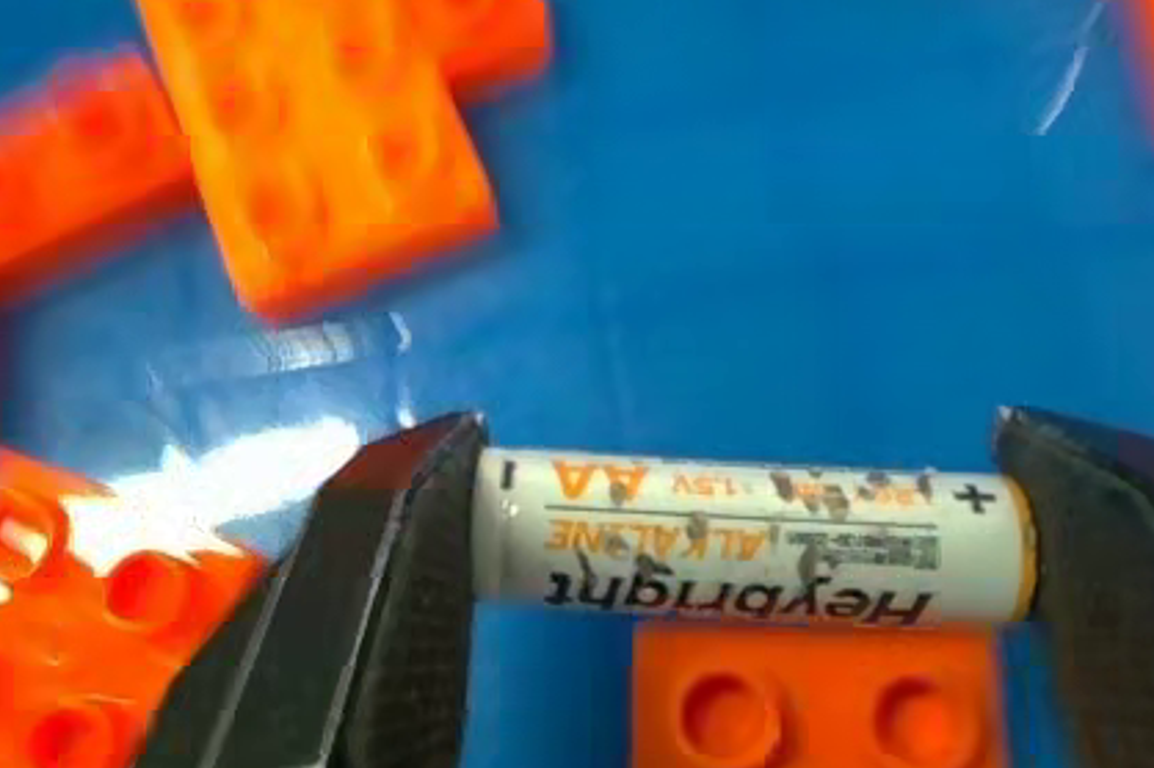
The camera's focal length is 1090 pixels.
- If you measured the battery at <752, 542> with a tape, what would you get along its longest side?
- ~4.9 centimetres
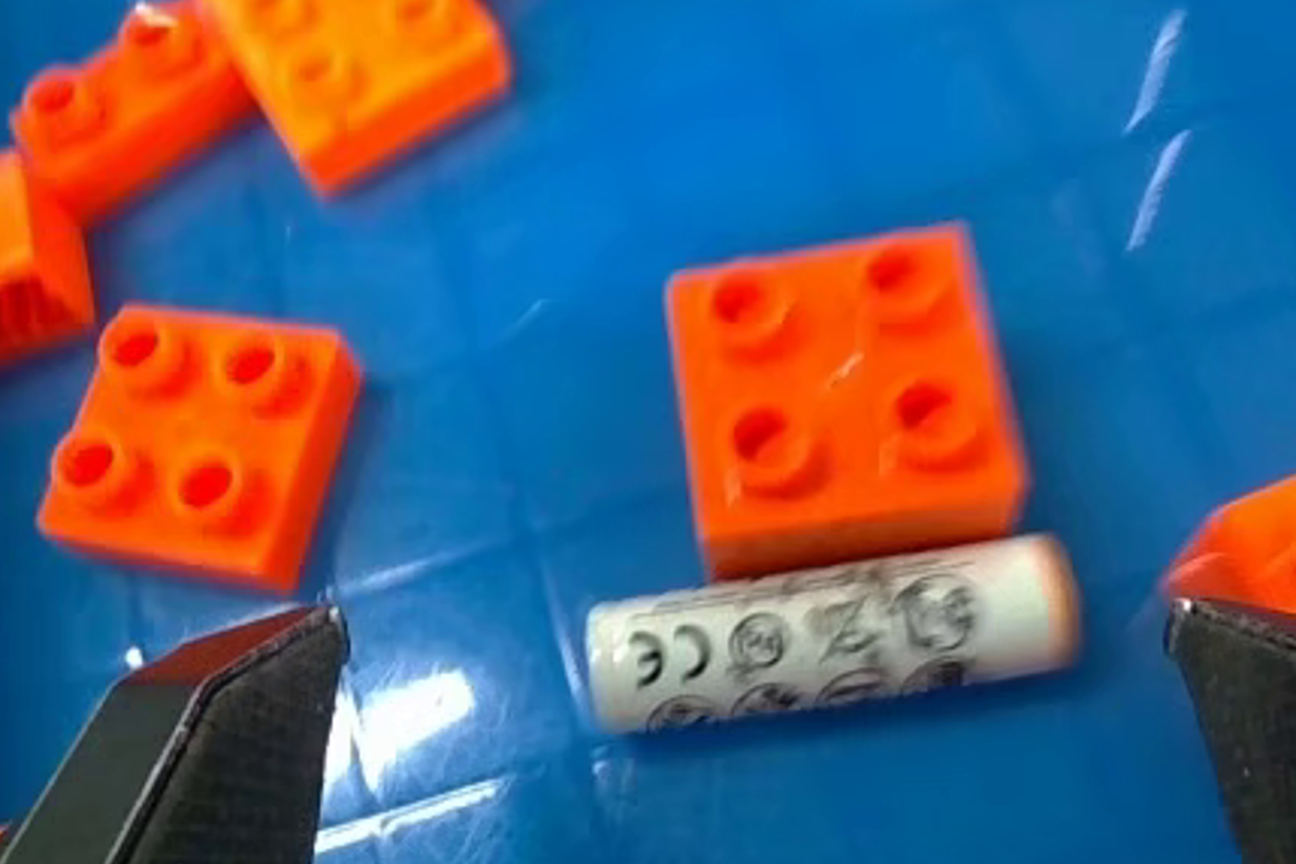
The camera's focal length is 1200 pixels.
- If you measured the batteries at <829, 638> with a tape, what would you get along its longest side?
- ~5.0 centimetres
